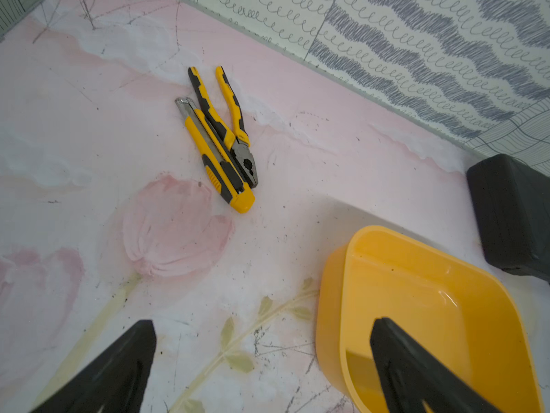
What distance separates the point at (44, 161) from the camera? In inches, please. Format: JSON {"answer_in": 8.5}
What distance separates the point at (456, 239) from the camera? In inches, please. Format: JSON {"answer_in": 15.8}
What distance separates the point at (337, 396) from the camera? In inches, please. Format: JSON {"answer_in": 9.7}
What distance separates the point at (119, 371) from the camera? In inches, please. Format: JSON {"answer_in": 2.8}
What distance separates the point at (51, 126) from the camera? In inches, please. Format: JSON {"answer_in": 9.0}
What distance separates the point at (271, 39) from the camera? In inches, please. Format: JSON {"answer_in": 16.7}
